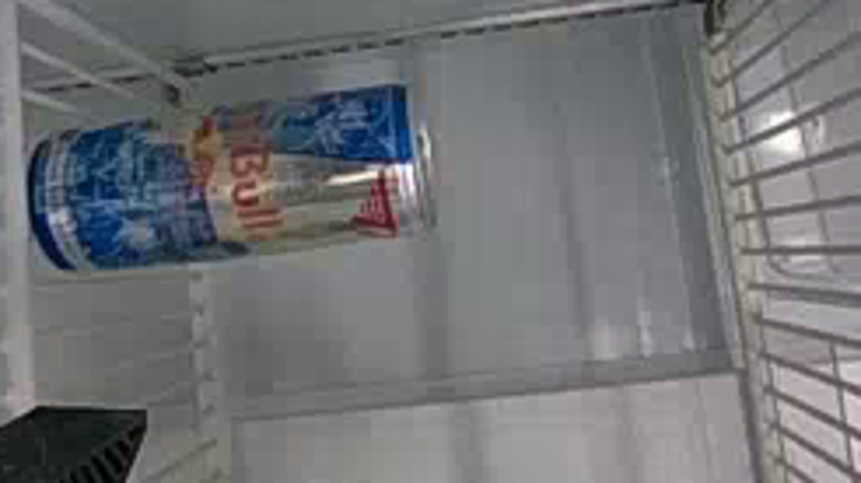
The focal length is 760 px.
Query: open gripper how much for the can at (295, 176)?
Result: Approx. 0.049 metres
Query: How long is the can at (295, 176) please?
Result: Approx. 0.130 metres
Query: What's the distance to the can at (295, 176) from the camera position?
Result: Approx. 0.242 metres
